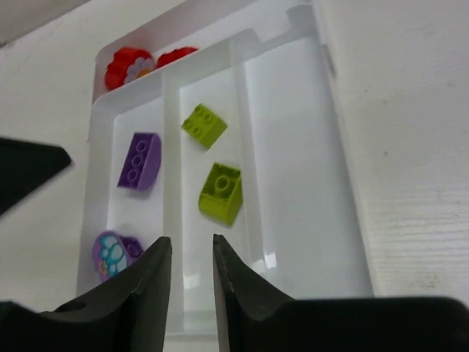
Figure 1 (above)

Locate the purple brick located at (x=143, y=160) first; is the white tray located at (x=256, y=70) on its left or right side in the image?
right

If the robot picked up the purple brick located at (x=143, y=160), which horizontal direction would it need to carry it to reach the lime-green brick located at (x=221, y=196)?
right

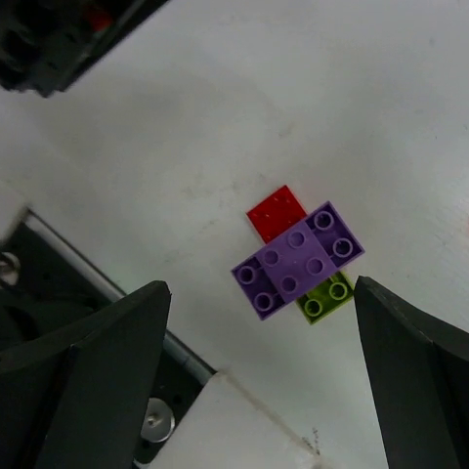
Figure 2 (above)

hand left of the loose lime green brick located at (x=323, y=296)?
yes

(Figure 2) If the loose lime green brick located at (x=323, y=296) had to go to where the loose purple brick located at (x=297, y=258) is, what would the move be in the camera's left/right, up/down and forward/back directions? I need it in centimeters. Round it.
1 cm to the left; 2 cm up; 1 cm back

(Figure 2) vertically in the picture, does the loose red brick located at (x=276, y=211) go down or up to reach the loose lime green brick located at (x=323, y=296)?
down

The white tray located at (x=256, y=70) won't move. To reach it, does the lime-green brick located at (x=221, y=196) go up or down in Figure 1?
up

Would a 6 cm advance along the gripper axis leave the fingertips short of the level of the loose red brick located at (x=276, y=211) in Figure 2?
yes

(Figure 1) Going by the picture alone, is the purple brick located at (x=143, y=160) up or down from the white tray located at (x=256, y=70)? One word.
down

